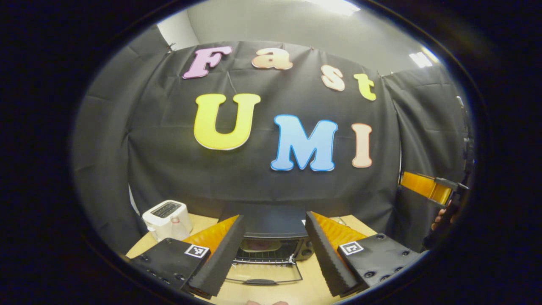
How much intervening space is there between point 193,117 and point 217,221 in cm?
67.2

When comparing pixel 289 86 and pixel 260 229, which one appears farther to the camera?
pixel 289 86

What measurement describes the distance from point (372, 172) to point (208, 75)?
1296 mm

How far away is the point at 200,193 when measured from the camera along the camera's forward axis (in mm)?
645

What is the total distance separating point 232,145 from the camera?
0.654 meters

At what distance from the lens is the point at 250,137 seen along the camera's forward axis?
2.187ft

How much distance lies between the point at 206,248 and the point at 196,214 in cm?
78.8

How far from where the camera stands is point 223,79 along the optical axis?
65.2 cm

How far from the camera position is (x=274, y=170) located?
68.7 centimetres

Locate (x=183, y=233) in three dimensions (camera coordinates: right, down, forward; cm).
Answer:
(-30.6, 30.8, 31.8)

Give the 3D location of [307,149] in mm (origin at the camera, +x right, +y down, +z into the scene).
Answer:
(193, -34, 699)

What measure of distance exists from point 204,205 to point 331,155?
31.12 inches

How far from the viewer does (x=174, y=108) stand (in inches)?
23.82

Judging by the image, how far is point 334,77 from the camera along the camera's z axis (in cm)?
68.6

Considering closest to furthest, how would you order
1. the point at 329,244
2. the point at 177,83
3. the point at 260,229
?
the point at 329,244 < the point at 260,229 < the point at 177,83

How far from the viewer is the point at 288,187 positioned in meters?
0.698

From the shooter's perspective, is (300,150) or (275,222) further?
(300,150)

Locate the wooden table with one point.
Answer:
(305, 288)

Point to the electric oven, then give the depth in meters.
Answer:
(271, 237), 0.327 meters
